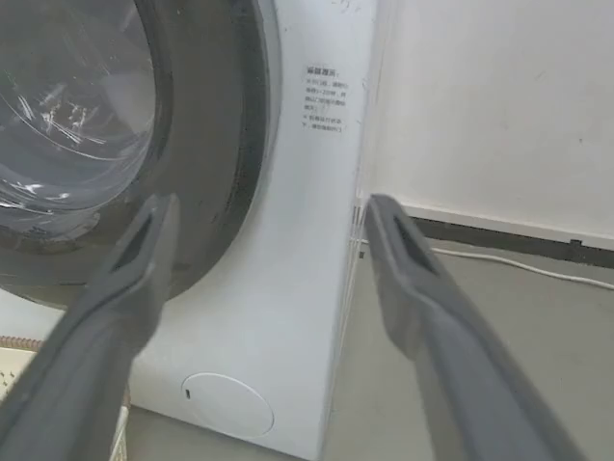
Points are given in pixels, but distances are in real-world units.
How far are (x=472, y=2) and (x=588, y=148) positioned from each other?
0.322 metres

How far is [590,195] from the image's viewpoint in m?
0.881

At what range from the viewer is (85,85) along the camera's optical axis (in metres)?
0.421

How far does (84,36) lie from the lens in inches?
15.40

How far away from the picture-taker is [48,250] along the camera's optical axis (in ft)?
1.392

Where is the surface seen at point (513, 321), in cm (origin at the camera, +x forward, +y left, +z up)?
(84.0, -34.2, -15.0)

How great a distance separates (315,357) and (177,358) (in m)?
0.165

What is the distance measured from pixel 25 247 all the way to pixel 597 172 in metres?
0.889

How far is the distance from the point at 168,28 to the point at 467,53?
24.86 inches

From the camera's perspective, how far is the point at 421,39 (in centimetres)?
78.4

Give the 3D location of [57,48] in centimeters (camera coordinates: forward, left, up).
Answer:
(40.6, 23.4, 17.0)

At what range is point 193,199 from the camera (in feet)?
1.115

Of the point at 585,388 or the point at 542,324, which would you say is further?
the point at 542,324

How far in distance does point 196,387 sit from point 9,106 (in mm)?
376

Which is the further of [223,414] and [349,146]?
[223,414]

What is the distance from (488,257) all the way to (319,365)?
0.593m

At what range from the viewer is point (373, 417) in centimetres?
67.7

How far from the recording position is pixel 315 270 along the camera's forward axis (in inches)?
16.39

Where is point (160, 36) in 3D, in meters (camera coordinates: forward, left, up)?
(0.295, 0.097, 0.129)

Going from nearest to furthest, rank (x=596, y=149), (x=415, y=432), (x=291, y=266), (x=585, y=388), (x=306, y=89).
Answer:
1. (x=306, y=89)
2. (x=291, y=266)
3. (x=415, y=432)
4. (x=585, y=388)
5. (x=596, y=149)

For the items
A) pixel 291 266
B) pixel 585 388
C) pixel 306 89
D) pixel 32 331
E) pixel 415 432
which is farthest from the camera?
pixel 585 388

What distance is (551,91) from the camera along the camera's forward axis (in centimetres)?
79.3
